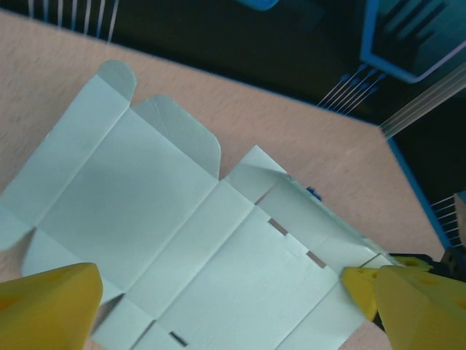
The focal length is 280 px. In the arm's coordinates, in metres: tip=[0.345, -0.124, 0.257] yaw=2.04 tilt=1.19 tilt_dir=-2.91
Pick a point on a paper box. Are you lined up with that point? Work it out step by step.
Paper box: pixel (182, 211)
Going straight down, the gripper lands at: (108, 349)
Error right in the picture ≈ 0.019 m
Error up in the picture ≈ 0.095 m
Picture right, in the arm's axes = (cos(yaw), sin(yaw)) = (cos(2.04), sin(2.04)) = (-0.452, 0.892)
Picture up, in the arm's axes = (-sin(yaw), cos(yaw)) = (-0.892, -0.452)
Move = error right · picture right + error up · picture up = 0.019 · (-0.452, 0.892) + 0.095 · (-0.892, -0.452) = (-0.093, -0.026) m
Target = tip + move = (0.345, -0.124) + (-0.093, -0.026) = (0.252, -0.150) m
Distance to move = √((-0.093)² + (-0.026)²) = 0.097 m
Lined up (within 0.02 m)? 0.097 ≥ 0.02, so no
